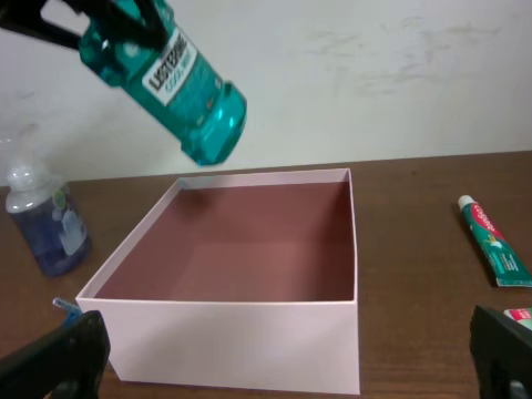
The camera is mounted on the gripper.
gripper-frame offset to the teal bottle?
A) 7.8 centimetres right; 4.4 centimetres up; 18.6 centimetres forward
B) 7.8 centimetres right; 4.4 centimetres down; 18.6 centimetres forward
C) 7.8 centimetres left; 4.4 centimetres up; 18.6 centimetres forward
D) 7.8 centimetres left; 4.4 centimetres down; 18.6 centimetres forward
C) 7.8 centimetres left; 4.4 centimetres up; 18.6 centimetres forward
